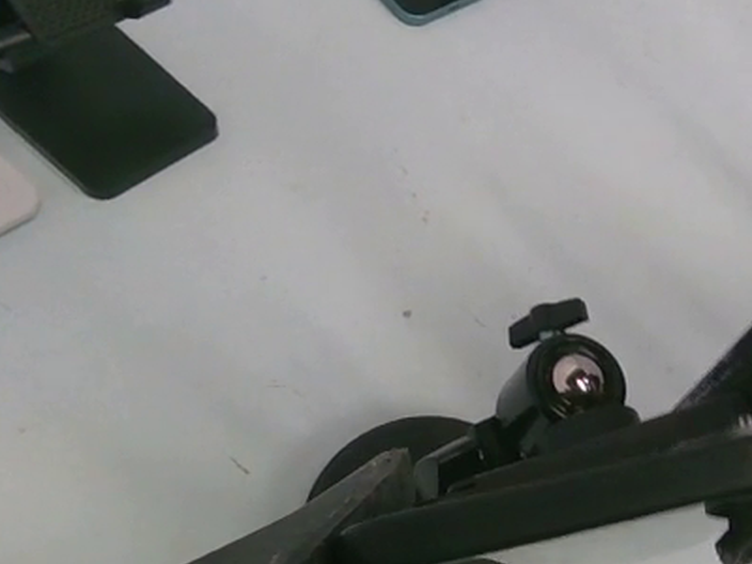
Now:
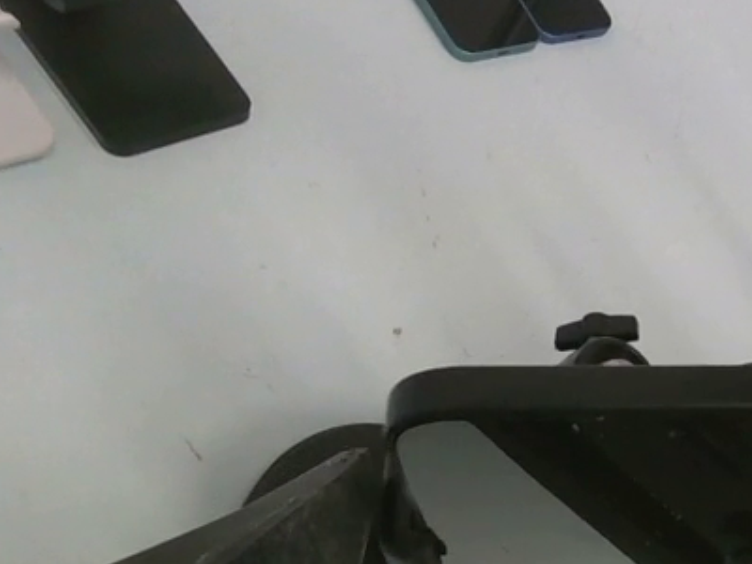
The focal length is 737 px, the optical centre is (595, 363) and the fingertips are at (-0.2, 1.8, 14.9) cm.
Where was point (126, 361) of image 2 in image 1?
[157, 394]
